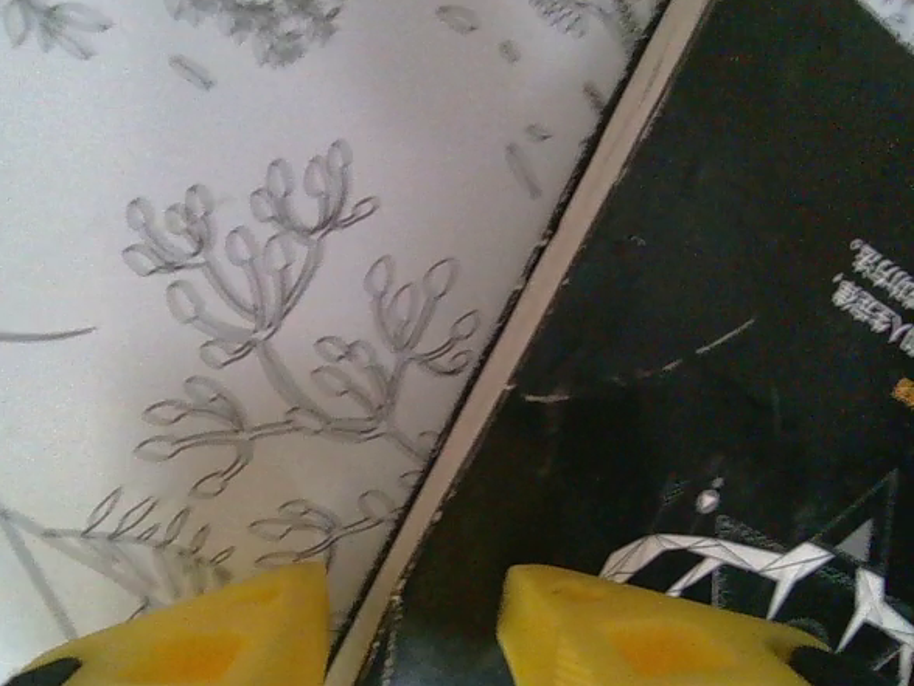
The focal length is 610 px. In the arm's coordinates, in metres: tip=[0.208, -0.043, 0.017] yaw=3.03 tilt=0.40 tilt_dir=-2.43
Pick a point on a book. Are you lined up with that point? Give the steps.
Book: at (684, 423)
Spot straight below the gripper: (429, 580)
Offset right in the image ≈ 0.042 m
Offset up in the image ≈ 0.023 m
Image right, in the arm's axes = (cos(yaw), sin(yaw)) = (cos(3.03), sin(3.03)) = (-0.994, 0.111)
Image up, in the arm's axes = (-sin(yaw), cos(yaw)) = (-0.111, -0.994)
Move = offset right · image right + offset up · image up = 0.042 · (-0.994, 0.111) + 0.023 · (-0.111, -0.994) = (-0.044, -0.018) m
Target = tip + move = (0.208, -0.043) + (-0.044, -0.018) = (0.164, -0.061) m
Length of the move = √((-0.044)² + (-0.018)²) = 0.048 m
Lined up (within 0.02 m)? 0.048 ≥ 0.02, so no
